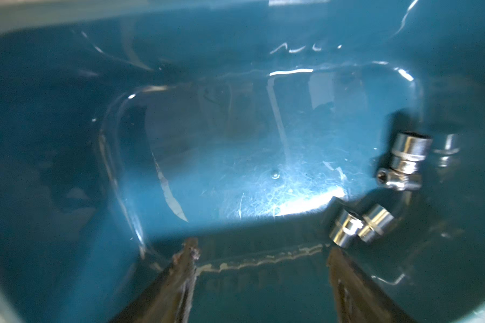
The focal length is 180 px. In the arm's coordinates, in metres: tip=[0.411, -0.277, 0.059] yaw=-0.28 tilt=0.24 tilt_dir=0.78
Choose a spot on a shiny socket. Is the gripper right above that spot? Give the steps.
Shiny socket: pixel (347, 223)
Where the gripper would land: (252, 210)
Error right in the picture ≈ 0.072 m
Error up in the picture ≈ -0.009 m
Picture right, in the arm's axes = (cos(yaw), sin(yaw)) = (cos(-0.28), sin(-0.28)) = (0.961, -0.276)
Picture up, in the arm's axes = (-sin(yaw), cos(yaw)) = (0.276, 0.961)
Move = error right · picture right + error up · picture up = 0.072 · (0.961, -0.276) + (-0.009) · (0.276, 0.961) = (0.067, -0.029) m
Goal = tip + move = (0.411, -0.277) + (0.067, -0.029) = (0.478, -0.306) m
Distance to move = √(0.067² + (-0.029)²) = 0.073 m
Lined up (within 0.02 m)? 0.073 ≥ 0.02, so no
